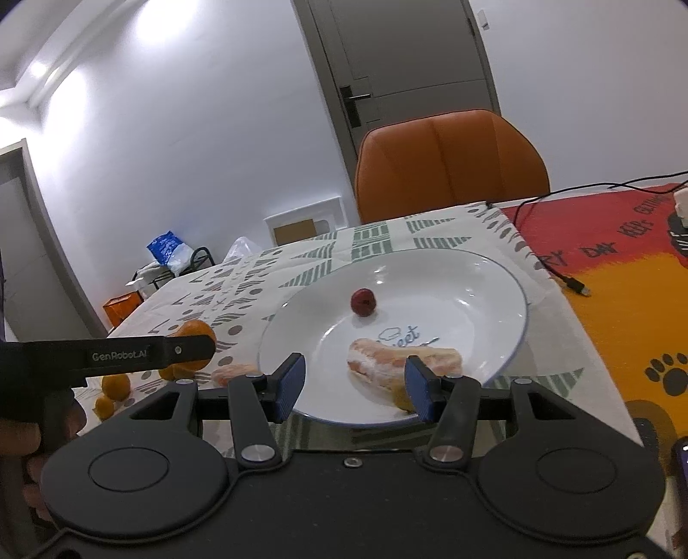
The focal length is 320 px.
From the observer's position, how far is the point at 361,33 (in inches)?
51.38

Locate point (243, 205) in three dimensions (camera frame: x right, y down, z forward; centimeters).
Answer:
(-66.1, -47.4, 182.0)

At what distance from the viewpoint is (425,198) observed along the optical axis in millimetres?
752

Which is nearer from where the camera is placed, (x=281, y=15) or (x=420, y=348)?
(x=420, y=348)

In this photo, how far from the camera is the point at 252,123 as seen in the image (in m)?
1.581

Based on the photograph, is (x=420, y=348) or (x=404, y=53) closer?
(x=420, y=348)

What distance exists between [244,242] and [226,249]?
0.887 ft

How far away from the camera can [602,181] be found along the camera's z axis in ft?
2.538

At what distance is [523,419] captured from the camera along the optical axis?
2.54 inches

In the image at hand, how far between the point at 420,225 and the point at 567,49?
898 millimetres

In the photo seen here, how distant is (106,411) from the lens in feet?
0.864

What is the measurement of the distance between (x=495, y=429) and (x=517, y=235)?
235 mm

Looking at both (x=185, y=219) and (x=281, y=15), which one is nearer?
(x=281, y=15)

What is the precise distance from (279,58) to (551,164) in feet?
4.794

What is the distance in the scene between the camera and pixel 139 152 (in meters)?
1.666

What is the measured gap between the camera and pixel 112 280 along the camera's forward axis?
2.164 metres

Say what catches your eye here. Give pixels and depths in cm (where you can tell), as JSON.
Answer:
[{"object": "plate", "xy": [495, 293], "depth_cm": 24.0}, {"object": "black cable", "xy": [559, 275]}]

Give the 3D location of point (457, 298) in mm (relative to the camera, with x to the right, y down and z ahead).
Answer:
(93, 12, 275)
